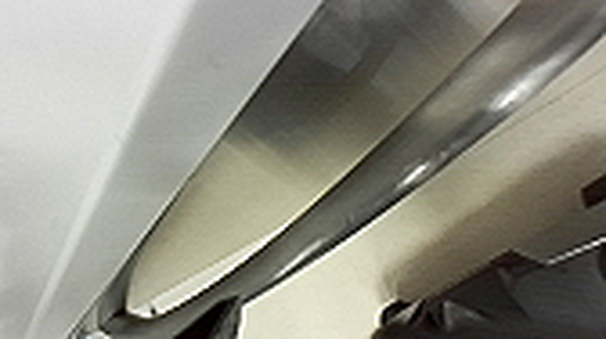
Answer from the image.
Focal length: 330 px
Q1. quick q: the point at (550, 304) farther from cam than the point at (582, 77)?
A1. No

Q2. From the camera, how far is the point at (149, 95)? A rough figure will do. Tell me briefly.
A2. I'd say 9 centimetres.

Q3. Tell me if the point at (279, 19) is farther away than the point at (207, 203).
A3. No

